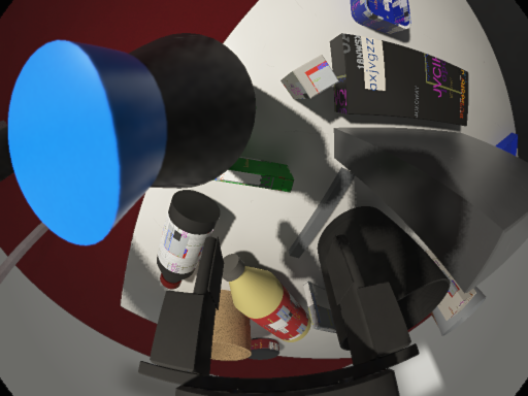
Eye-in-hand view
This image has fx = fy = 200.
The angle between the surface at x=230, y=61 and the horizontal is 64°.
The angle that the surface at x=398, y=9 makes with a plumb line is 1°.
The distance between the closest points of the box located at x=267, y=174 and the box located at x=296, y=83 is 6 centimetres.
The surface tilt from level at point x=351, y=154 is 90°.
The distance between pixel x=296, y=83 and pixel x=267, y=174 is 7 centimetres.
